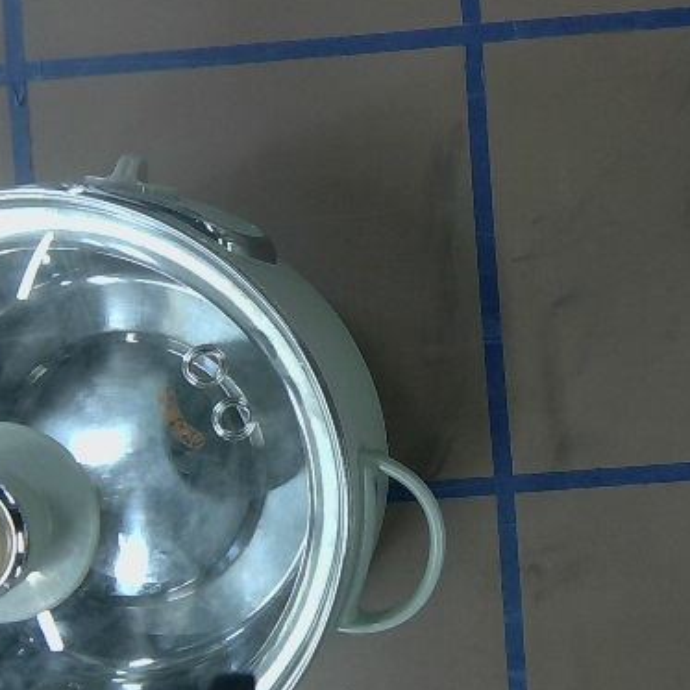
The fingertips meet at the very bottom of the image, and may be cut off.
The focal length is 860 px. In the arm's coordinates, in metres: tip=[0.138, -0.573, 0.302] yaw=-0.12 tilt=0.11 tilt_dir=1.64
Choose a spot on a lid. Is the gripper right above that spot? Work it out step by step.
Lid: at (95, 354)
Going straight down, the gripper lands at: (485, 488)
Gap right in the picture ≈ -0.168 m
Gap up in the picture ≈ 0.072 m
Picture right, in the arm's axes = (cos(yaw), sin(yaw)) = (cos(-0.12), sin(-0.12)) = (0.993, -0.120)
Picture up, in the arm's axes = (-sin(yaw), cos(yaw)) = (0.120, 0.993)
Move = gap right × picture right + gap up × picture up = -0.168 × (0.993, -0.120) + 0.072 × (0.120, 0.993) = (-0.158, 0.092) m
Goal = tip + move = (0.138, -0.573) + (-0.158, 0.092) = (-0.020, -0.481) m
Length of the move = √((-0.158)² + 0.092²) = 0.183 m
Lined up (within 0.02 m)? 0.183 ≥ 0.02, so no
